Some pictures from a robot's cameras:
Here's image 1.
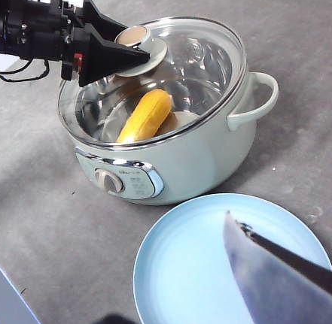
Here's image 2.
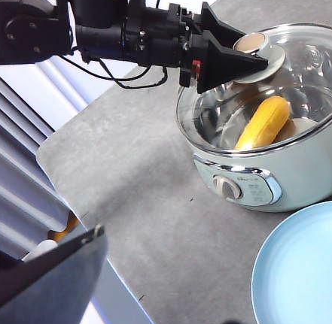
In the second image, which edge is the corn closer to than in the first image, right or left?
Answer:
right
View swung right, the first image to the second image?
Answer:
no
